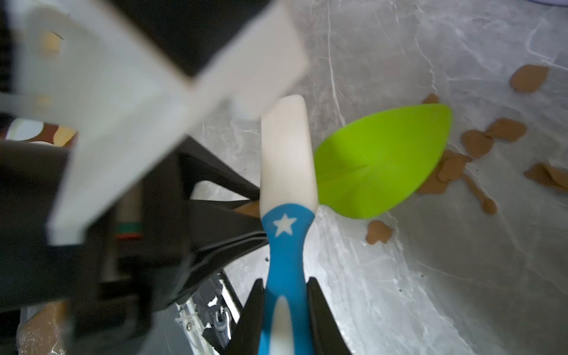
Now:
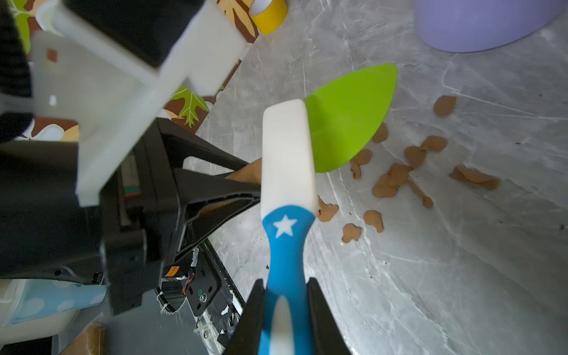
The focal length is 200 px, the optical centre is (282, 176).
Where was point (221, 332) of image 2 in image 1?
[207, 326]
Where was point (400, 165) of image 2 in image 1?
[454, 153]
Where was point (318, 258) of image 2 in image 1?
[332, 257]
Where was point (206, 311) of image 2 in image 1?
[190, 300]
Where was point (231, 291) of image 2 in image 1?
[221, 281]
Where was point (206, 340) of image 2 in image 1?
[189, 332]
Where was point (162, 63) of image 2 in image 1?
moved
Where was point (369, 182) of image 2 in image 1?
hidden
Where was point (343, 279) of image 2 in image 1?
[363, 287]
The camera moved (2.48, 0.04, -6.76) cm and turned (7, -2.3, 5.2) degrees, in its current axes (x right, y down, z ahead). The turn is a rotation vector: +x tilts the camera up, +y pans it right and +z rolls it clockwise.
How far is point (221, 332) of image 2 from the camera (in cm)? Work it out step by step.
In image 1: (207, 326)
Lens distortion: small, but non-square pixels can throw off triangulation
Depth ≈ 32.4 cm
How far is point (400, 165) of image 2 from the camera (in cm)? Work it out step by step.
In image 1: (454, 153)
Lens distortion: small
With the camera's turn undone = (454, 153) rotated by (-7, 2.3, -5.2) degrees = (465, 161)
Parallax in x = 465 - 400 = 65 px
Pixels from centre = 465 - 282 = 183 px
Depth = (focal length * move right - pixels from centre * move ahead) / parallax = (200 * 2.48 - 183 * (-6.76)) / 65 = (496 - (-1237.08)) / 65 = 1733.08 / 65 = 26.7 cm
